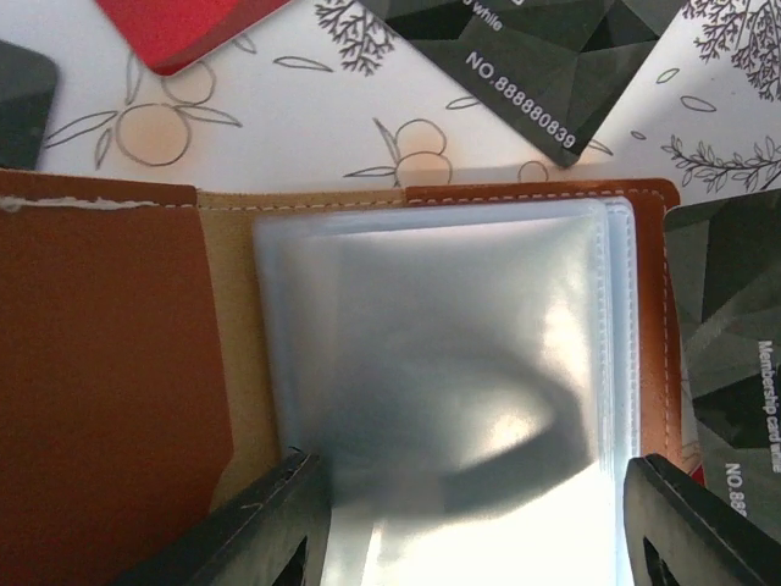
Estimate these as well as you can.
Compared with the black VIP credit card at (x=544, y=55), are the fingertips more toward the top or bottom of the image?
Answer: bottom
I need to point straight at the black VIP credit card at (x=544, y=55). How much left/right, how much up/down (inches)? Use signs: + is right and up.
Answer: [0.5, 2.7]
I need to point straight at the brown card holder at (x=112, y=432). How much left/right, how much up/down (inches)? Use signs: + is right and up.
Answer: [-2.3, 0.7]
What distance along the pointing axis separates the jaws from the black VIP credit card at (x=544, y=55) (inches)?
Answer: 1.7
